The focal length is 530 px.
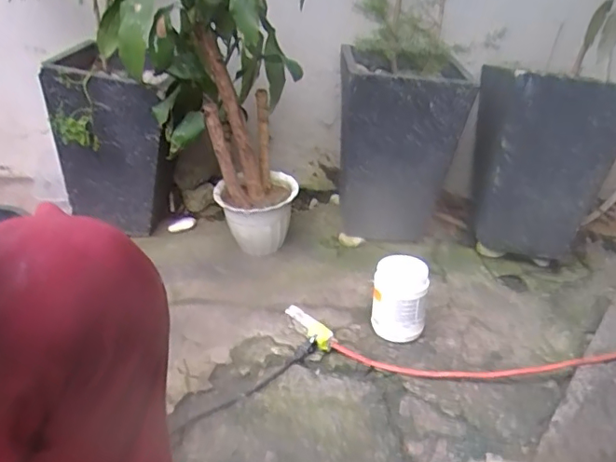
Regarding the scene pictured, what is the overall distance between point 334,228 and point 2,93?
960 mm

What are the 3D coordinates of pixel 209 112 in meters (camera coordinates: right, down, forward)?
(-0.199, -0.239, 1.076)

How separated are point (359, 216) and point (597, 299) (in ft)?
1.810

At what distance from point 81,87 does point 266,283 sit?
550 millimetres

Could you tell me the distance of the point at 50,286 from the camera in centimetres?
28.6

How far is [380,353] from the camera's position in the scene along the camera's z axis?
982 mm

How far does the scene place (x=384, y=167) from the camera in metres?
1.190

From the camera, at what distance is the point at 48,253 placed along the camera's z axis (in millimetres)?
297

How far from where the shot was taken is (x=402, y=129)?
1127 millimetres

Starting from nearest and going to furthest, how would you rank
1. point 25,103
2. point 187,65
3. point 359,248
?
point 187,65 < point 359,248 < point 25,103

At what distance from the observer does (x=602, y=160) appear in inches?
44.01

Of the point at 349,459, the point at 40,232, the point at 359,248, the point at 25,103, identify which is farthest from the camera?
the point at 25,103

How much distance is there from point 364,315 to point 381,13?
1.998ft

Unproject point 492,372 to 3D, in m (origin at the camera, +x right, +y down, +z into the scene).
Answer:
(0.316, 0.242, 0.915)

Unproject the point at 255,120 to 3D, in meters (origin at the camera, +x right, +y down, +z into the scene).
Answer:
(-0.118, -0.250, 1.211)

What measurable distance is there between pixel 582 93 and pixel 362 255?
0.582m

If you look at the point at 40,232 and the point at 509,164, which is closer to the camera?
the point at 40,232

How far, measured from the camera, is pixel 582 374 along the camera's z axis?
89.2cm

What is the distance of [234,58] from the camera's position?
42.73 inches

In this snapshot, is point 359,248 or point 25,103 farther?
point 25,103

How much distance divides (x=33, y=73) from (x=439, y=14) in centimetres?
101.1

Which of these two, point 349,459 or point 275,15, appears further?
point 275,15

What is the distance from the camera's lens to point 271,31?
1.076m
